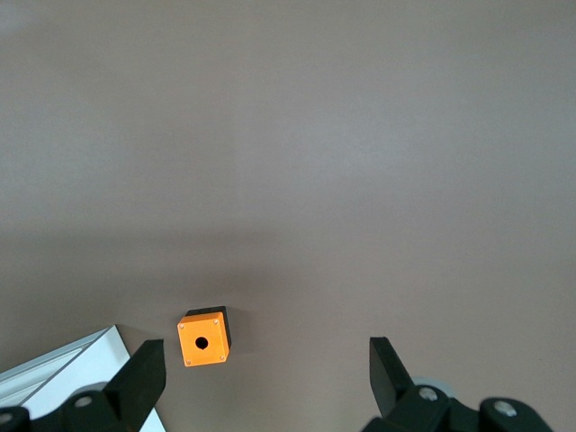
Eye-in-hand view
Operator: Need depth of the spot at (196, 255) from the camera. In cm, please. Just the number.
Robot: 63.4
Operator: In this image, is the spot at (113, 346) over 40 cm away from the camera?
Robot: Yes
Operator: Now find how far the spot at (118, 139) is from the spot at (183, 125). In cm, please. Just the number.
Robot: 11.9
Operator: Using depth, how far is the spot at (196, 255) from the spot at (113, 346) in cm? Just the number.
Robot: 21.8
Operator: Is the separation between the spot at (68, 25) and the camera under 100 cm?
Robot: Yes
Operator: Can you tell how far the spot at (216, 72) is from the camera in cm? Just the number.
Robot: 59.7
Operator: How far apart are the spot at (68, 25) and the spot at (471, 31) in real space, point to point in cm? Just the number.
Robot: 68.6
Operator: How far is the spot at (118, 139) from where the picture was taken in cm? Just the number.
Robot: 61.2
